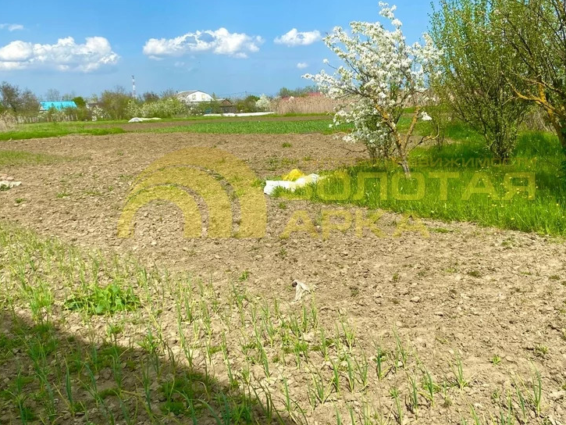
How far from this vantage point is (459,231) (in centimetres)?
545

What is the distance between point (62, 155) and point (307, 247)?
12.8 metres

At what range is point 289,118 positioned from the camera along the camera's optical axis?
3656 centimetres

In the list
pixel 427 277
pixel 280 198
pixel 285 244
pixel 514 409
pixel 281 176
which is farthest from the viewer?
pixel 281 176

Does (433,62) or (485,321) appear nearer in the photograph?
(485,321)

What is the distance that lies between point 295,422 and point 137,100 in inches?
2386

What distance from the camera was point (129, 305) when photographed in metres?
4.33

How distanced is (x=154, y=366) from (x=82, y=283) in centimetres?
177

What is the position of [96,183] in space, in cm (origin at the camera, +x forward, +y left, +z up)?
(987, 384, 62)

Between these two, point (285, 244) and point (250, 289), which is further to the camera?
point (285, 244)

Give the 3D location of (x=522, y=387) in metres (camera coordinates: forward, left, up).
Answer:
(2.71, -1.46, -1.06)

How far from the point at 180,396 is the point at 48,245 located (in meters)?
3.81

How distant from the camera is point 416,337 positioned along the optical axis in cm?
334

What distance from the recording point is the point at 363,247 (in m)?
5.18

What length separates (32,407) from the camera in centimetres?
310

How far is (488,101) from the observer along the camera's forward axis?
8.79 meters

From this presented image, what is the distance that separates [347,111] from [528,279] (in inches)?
234

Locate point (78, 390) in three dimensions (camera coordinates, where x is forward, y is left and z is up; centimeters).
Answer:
(322, 134, -117)

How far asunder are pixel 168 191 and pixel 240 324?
5.35 m

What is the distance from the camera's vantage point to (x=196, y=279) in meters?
4.77

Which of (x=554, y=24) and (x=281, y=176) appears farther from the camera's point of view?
(x=281, y=176)

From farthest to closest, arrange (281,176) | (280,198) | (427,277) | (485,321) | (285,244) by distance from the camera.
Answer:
(281,176) > (280,198) > (285,244) > (427,277) > (485,321)

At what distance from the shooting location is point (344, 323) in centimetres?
365
